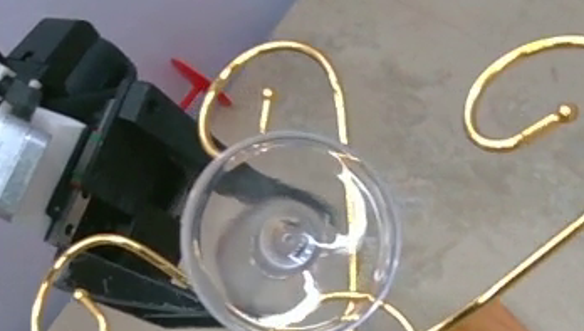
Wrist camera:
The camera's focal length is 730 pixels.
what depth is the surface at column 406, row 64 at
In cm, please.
roughly 67.7 cm
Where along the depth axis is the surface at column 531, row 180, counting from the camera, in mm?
roughly 575 mm
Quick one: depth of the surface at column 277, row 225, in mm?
roughly 240 mm
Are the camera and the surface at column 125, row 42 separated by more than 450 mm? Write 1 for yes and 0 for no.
1
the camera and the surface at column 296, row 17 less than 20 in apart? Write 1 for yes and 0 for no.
0
